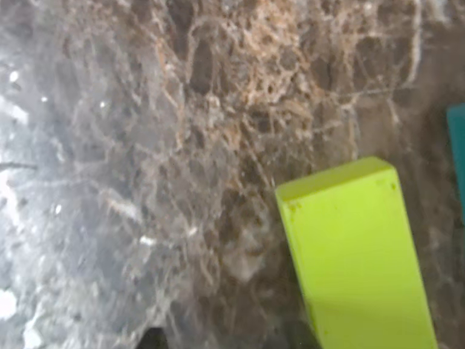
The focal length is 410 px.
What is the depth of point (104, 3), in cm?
10.9
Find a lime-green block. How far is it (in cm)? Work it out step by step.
Pixel: (357, 288)
Edge pixels: (305, 308), (421, 278)
Span in pixels = √((421 − 305)² + (308 − 278)²) = 120 px
Physical span ≈ 3.1 cm
Depth = focal length × physical span ÷ span in pixels = 410 × 3.1 ÷ 120 = 10.6 cm
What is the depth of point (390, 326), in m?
0.105
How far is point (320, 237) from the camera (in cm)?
10.2
